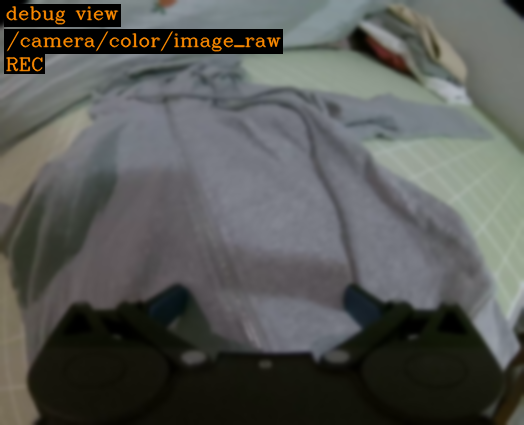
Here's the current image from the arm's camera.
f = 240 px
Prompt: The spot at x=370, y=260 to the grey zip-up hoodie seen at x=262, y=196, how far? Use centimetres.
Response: 9.1

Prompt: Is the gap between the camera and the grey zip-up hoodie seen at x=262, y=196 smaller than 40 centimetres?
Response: yes

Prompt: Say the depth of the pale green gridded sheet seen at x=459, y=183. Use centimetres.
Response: 22.7

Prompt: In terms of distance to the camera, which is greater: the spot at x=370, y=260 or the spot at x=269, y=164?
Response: spot at x=269, y=164

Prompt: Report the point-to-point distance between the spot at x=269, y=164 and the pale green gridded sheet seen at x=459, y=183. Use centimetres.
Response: 23.1

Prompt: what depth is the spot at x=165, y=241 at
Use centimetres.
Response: 16.1

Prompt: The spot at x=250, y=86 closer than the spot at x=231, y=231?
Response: no

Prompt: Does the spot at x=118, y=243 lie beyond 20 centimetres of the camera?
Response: no

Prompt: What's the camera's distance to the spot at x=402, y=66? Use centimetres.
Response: 45.3

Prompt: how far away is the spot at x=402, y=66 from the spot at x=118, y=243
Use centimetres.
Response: 68.6

